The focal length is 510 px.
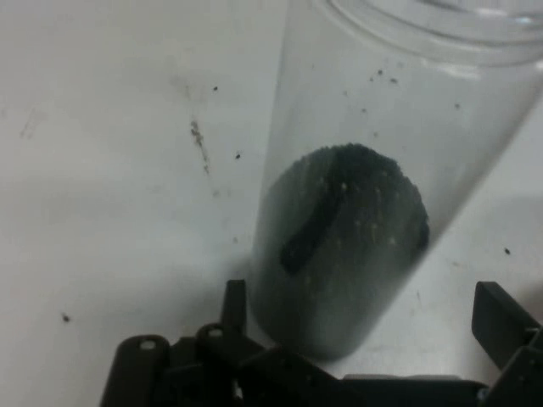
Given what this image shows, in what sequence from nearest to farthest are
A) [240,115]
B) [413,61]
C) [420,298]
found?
1. [420,298]
2. [240,115]
3. [413,61]

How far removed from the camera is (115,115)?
300mm

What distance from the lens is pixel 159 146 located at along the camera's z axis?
0.290 m

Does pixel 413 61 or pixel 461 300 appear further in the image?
pixel 413 61

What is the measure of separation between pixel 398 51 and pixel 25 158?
0.817 ft

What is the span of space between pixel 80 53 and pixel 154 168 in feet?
0.351

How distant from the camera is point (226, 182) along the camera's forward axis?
0.916 feet

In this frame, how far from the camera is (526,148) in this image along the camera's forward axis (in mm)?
320

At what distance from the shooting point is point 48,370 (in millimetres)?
212

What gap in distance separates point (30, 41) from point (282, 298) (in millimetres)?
248

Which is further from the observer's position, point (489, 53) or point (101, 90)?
point (489, 53)

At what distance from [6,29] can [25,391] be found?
9.47 inches

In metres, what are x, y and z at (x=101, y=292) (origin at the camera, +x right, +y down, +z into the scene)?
(-0.077, 0.040, 0.234)

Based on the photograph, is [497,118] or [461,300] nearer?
[461,300]

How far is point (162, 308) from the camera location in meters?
0.233

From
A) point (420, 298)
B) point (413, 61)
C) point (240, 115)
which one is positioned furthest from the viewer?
point (413, 61)

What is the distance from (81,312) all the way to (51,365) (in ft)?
0.081

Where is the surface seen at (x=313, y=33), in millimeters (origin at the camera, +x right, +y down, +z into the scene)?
(29, -121, 366)

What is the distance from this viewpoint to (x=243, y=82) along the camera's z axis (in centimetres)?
32.8

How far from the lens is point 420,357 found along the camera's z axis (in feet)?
0.762

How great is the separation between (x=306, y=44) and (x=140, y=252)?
19.4 cm

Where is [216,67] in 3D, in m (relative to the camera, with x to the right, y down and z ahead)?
(-0.036, -0.089, 0.335)

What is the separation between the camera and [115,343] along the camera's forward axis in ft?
0.725
